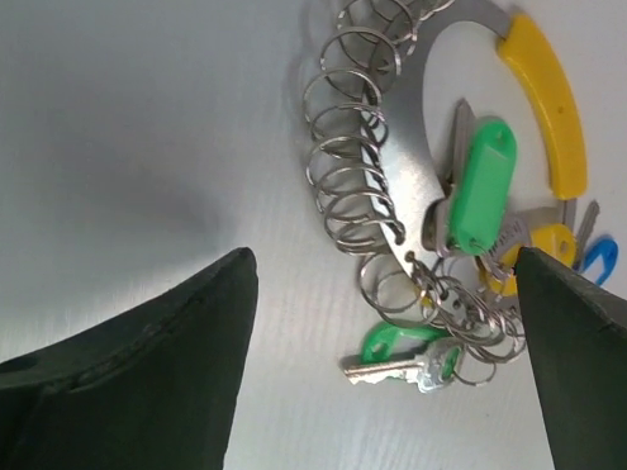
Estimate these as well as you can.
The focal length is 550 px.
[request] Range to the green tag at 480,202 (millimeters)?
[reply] It's about 188 millimeters away.
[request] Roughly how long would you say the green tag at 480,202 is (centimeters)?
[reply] I'd put the green tag at 480,202 at 4.8 centimeters.
